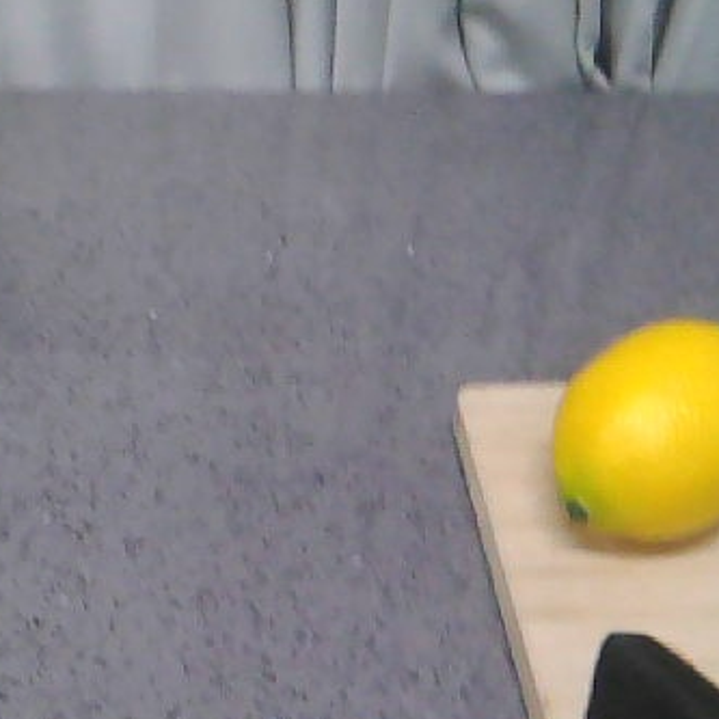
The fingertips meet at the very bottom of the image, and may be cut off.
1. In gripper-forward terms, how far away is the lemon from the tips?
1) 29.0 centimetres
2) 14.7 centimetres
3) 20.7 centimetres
3
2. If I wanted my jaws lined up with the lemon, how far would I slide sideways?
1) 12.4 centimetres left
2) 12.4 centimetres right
2
